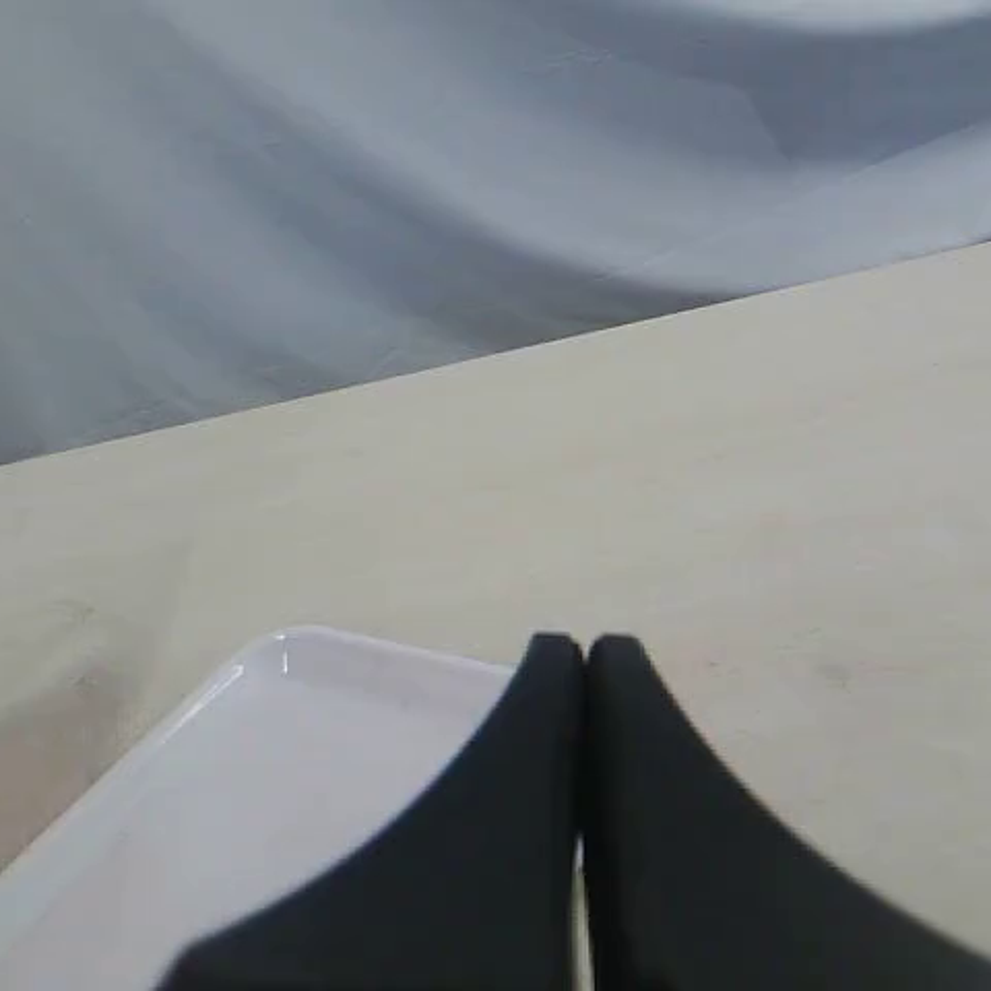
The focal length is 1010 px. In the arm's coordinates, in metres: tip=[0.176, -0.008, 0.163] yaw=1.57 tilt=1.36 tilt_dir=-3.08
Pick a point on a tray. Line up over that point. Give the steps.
Tray: pixel (213, 793)
Spot straight below the gripper: below the image
Gap right in the image ~ -0.177 m
Gap up in the image ~ 0.172 m
Image right, in the arm's axes = (cos(yaw), sin(yaw)) = (cos(1.57), sin(1.57)) = (0.001, 1.000)
Image up, in the arm's axes = (-sin(yaw), cos(yaw)) = (-1.000, 0.001)
Move = gap right * image right + gap up * image up = -0.177 * (0.001, 1.000) + 0.172 * (-1.000, 0.001) = (-0.172, -0.177) m
New position = tip + move = (0.176, -0.008) + (-0.172, -0.177) = (0.004, -0.185) m
Distance to move = sqrt((-0.172)**2 + (-0.177)**2) = 0.247 m
Lined up to begin with (within 0.02 m)? 0.247 >= 0.02, so no
